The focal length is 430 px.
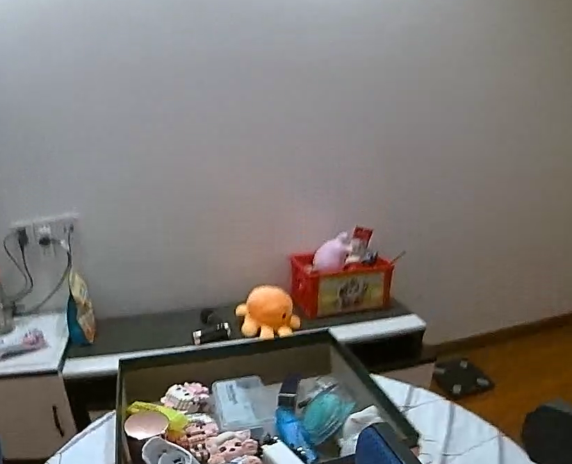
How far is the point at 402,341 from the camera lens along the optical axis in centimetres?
138.4

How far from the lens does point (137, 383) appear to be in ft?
1.57

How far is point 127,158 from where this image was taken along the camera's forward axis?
1.34 m

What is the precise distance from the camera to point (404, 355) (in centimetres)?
139.9

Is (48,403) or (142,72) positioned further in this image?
(142,72)

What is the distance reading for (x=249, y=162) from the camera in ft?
4.85

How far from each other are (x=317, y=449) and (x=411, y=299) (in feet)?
4.99

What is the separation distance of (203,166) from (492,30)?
4.998 ft

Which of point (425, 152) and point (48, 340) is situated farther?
point (425, 152)

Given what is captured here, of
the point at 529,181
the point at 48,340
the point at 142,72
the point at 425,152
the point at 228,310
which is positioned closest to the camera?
the point at 48,340

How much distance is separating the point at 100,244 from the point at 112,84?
1.818 feet

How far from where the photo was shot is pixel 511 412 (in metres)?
1.49

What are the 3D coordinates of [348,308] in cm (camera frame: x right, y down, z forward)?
(22.2, 25.7, 146.8)

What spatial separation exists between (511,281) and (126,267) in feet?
6.08

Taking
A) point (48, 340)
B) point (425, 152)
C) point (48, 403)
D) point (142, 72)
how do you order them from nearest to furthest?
point (48, 403), point (48, 340), point (142, 72), point (425, 152)

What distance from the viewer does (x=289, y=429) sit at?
41.8 cm

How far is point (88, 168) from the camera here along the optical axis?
4.283 ft

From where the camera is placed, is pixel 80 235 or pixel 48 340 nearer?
pixel 48 340

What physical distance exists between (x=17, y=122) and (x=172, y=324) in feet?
2.88

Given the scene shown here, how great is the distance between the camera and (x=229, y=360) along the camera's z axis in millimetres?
521

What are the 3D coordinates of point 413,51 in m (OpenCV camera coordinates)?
(0.551, -0.738, 1.593)

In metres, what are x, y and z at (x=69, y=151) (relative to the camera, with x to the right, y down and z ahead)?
(-0.693, -0.290, 1.274)

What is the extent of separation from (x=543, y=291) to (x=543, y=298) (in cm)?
4.3
